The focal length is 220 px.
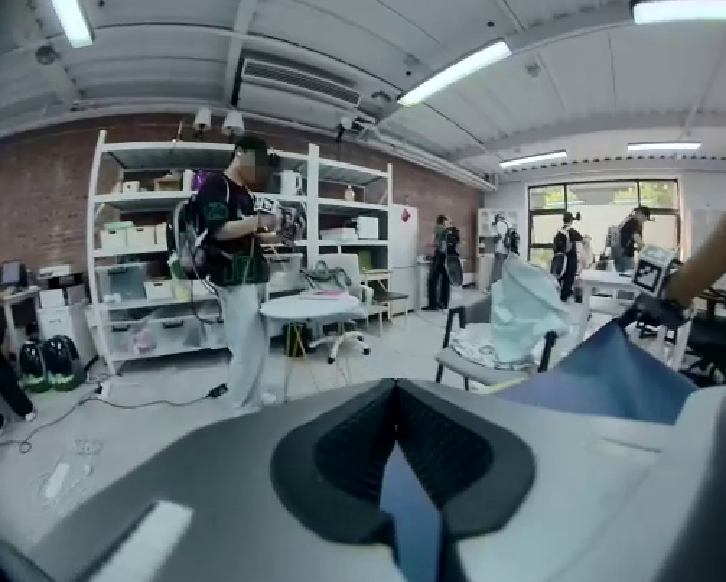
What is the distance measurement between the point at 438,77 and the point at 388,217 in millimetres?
1602

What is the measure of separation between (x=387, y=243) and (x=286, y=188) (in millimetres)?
1299

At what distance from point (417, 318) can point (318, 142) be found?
274.3 cm

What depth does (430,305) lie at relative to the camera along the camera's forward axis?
3348 mm

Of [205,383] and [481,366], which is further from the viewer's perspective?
[205,383]

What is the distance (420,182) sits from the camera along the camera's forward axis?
3.696 m

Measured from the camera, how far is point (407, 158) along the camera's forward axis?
323.0 centimetres

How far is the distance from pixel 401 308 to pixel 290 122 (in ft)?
9.292

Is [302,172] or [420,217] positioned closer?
[302,172]

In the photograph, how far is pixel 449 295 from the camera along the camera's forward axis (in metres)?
3.320

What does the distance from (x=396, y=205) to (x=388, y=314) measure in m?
1.414

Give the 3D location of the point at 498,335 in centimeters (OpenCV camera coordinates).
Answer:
(62.7, 22.0, 89.5)

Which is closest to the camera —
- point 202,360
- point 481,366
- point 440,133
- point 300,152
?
point 481,366

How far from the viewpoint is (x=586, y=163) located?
275.4cm

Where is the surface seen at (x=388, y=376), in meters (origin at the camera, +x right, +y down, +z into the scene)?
(0.183, 0.644, 1.590)

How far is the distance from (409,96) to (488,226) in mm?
3938

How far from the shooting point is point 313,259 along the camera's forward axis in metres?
2.138

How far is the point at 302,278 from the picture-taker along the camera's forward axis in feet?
6.633

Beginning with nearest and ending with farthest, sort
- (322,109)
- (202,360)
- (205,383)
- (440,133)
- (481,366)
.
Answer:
1. (481,366)
2. (205,383)
3. (202,360)
4. (322,109)
5. (440,133)

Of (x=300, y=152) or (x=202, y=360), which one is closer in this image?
(x=202, y=360)

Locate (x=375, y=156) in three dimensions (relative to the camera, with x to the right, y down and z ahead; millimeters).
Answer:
(152, -2117, 3105)

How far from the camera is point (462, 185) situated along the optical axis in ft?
14.638

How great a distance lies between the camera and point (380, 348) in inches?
80.34
